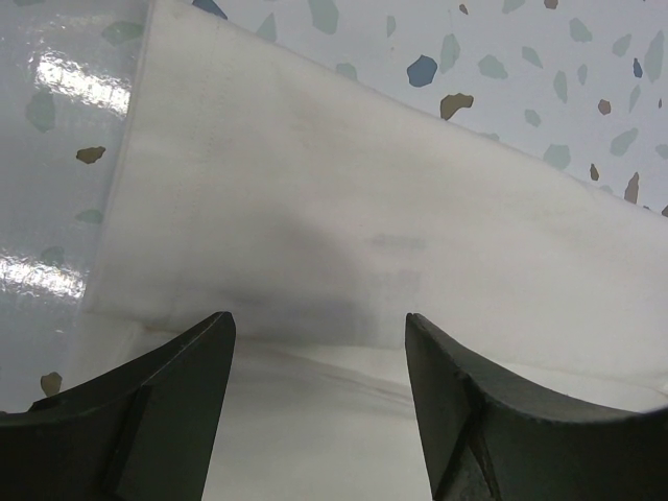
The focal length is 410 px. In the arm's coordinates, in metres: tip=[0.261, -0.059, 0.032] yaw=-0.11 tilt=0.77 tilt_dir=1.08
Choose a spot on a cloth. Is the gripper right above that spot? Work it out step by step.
Cloth: pixel (365, 209)
Where the gripper would land: (300, 304)
Error right in the image ~ 0.029 m
Error up in the image ~ 0.039 m
Image right, in the arm's axes = (cos(yaw), sin(yaw)) = (cos(-0.11), sin(-0.11)) = (0.994, -0.110)
Image up, in the arm's axes = (-sin(yaw), cos(yaw)) = (0.110, 0.994)
Move = error right * image right + error up * image up = 0.029 * (0.994, -0.110) + 0.039 * (0.110, 0.994) = (0.033, 0.036) m
Goal = tip + move = (0.261, -0.059) + (0.033, 0.036) = (0.294, -0.023) m
Distance to move = sqrt(0.033**2 + 0.036**2) = 0.049 m
Lined up (within 0.02 m)? 0.049 >= 0.02, so no
